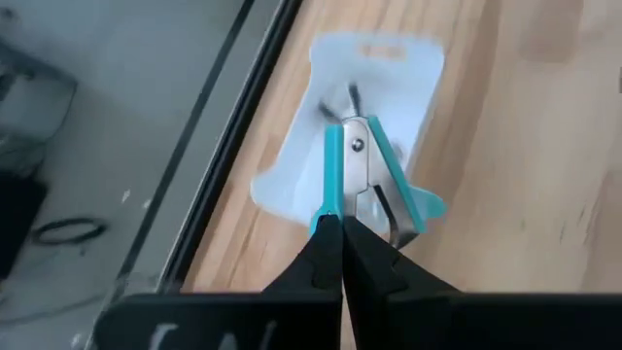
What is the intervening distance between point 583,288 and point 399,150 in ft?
0.652

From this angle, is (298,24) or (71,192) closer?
(298,24)

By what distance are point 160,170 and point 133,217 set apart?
0.941 feet

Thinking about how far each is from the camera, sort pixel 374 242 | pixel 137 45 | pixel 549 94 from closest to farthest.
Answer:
1. pixel 374 242
2. pixel 549 94
3. pixel 137 45

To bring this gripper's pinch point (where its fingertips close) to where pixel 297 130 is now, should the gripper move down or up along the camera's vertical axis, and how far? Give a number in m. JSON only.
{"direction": "up", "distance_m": 0.072}

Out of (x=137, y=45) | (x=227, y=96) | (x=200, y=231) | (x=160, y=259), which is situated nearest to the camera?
(x=200, y=231)

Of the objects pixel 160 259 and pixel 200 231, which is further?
pixel 160 259

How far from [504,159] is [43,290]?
2.323m

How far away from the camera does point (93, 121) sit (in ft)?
6.821

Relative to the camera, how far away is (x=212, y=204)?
16.25 inches

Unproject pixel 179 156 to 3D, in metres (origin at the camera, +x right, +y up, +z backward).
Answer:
(-0.732, 0.120, -1.710)

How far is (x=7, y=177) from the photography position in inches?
71.89

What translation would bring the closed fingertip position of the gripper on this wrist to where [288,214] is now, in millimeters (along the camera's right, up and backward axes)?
(-34, -15, -187)

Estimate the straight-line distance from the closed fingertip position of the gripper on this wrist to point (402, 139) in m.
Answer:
0.262

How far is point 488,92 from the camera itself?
1.094 ft

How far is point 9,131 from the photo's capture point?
236.4 cm

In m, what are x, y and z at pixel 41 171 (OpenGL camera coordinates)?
(-1.843, 0.043, -2.105)

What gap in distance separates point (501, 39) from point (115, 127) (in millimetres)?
2208

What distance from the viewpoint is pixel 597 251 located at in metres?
0.264

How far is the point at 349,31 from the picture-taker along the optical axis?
1.384 feet

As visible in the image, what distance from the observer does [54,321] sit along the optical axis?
164.7cm

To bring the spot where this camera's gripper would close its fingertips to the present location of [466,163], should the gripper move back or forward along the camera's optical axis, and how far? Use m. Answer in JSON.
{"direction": "forward", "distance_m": 0.211}

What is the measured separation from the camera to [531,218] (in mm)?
287

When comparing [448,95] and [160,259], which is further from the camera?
[160,259]

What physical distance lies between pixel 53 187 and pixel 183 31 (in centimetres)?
130.9

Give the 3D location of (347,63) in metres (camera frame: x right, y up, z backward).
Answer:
(0.038, 0.130, -0.356)

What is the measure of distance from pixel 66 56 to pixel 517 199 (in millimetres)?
3158
